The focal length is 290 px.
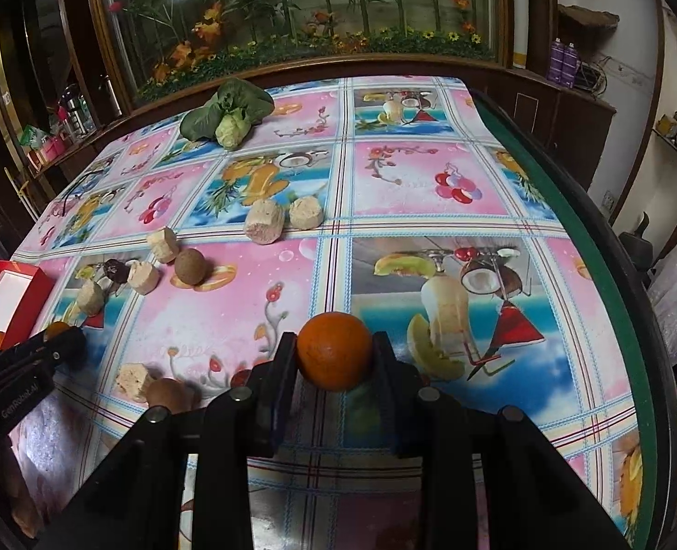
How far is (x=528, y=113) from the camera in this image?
0.868 m

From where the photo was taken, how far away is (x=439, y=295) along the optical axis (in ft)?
0.497

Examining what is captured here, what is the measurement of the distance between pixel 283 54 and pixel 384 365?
1269mm

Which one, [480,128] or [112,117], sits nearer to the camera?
[480,128]

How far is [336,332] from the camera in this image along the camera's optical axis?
102 mm

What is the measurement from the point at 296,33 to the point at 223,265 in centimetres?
119.0

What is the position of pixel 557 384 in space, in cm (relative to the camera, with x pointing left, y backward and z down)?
(-11.3, -10.7, 5.7)

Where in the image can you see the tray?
(26, 289)

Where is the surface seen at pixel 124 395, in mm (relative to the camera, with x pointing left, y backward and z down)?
(127, -123, 73)

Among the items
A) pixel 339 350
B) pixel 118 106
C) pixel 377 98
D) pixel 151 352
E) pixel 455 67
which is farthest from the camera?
pixel 118 106

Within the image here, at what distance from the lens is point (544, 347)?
0.121m

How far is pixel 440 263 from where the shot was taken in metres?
0.165

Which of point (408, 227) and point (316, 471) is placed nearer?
point (316, 471)

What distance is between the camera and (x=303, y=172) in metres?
0.249

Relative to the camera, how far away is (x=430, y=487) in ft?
0.138

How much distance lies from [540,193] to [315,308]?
8.82 inches

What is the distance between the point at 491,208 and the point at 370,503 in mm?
208

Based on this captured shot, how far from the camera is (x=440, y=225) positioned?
18.7cm
